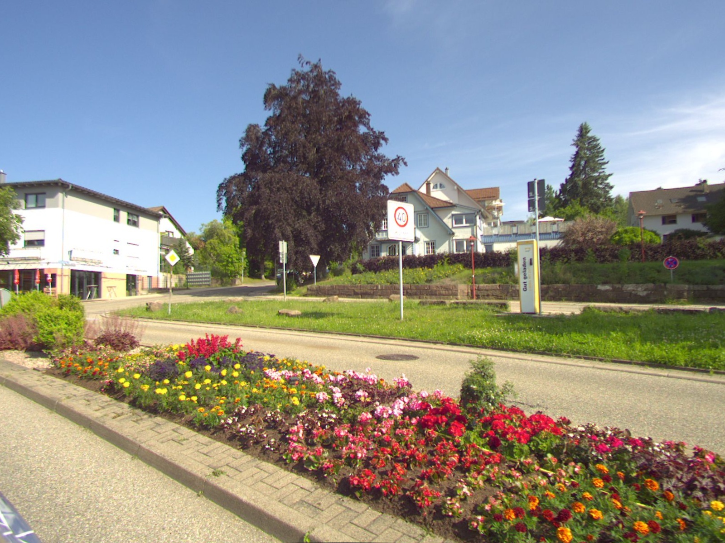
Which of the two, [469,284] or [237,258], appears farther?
[237,258]

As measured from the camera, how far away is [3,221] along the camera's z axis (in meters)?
29.2

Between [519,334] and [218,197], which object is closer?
[519,334]

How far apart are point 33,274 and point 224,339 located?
30.9 m

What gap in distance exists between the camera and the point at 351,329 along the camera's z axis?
39.2 feet

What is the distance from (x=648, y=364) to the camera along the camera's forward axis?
7442 millimetres

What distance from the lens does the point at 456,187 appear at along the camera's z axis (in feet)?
201

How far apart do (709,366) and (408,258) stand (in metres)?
38.2

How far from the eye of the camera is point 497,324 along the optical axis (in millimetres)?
10678

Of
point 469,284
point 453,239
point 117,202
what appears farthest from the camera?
point 453,239

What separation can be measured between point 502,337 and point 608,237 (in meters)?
35.2

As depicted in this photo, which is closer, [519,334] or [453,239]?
[519,334]

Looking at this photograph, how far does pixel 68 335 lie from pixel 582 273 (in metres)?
26.3

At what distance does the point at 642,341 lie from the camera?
8.45 metres

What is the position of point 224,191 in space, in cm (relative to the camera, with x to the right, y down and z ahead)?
(-1046, -588, 3381)

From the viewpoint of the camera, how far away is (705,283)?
24.0 metres

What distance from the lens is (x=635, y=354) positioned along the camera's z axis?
25.5 feet

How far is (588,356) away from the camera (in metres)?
8.09

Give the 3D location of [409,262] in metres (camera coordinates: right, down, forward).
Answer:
(4.36, -0.85, 42.09)

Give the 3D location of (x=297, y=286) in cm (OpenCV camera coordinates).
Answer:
(-501, 111, 3428)

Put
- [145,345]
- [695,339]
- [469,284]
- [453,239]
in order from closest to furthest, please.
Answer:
[695,339], [145,345], [469,284], [453,239]

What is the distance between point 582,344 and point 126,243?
42.2 metres

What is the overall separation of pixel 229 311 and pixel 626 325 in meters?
13.9
